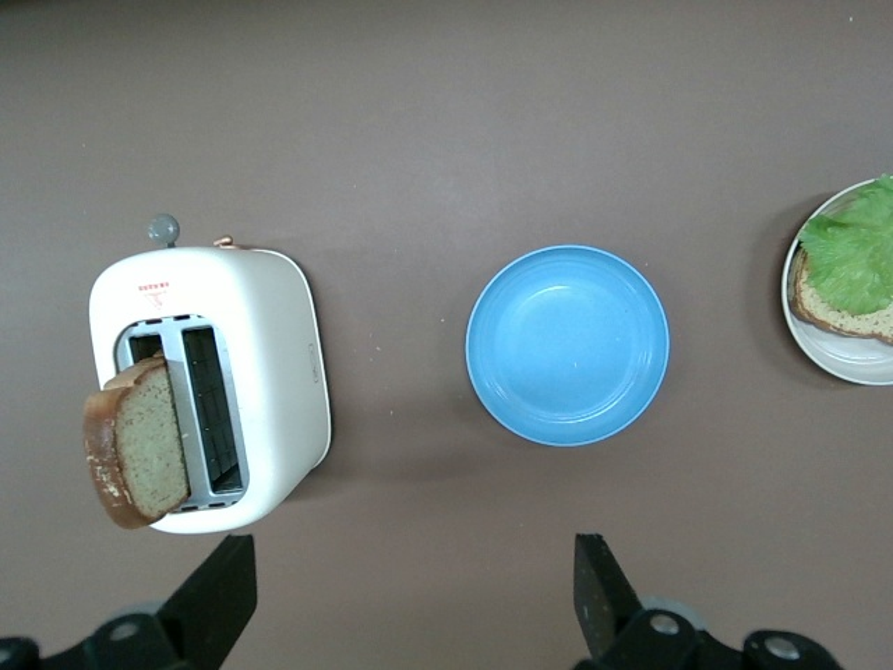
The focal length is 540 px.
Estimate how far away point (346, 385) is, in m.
0.565
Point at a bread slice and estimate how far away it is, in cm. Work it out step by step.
Location: (131, 429)
Edge pixels: (119, 375), (149, 524)
Apparent size = sqrt((149 - 119)^2 + (524 - 375)^2) = 152 px
Real size: about 10.3 cm
Depth = focal length * real size / apparent size = 540 * 10.3 / 152 = 36.6 cm
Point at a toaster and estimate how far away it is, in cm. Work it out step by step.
Location: (228, 310)
Edge pixels: (190, 248), (236, 526)
Apparent size = sqrt((236 - 190)^2 + (526 - 248)^2) = 282 px
Real size: about 21.5 cm
Depth = focal length * real size / apparent size = 540 * 21.5 / 282 = 41.2 cm
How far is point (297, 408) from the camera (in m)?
0.462
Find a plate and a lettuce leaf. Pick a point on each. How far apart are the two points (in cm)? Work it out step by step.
Plate: at (568, 334), depth: about 54.5 cm
Lettuce leaf: at (847, 240), depth: about 50.0 cm
Offset across the image: about 26.6 cm
Depth offset = 54.5 - 50.0 = 4.5 cm
Straight-line distance = sqrt(offset across the image^2 + depth offset^2) = sqrt(26.6^2 + 4.5^2) = 27.0 cm
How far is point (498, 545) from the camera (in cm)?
58.0
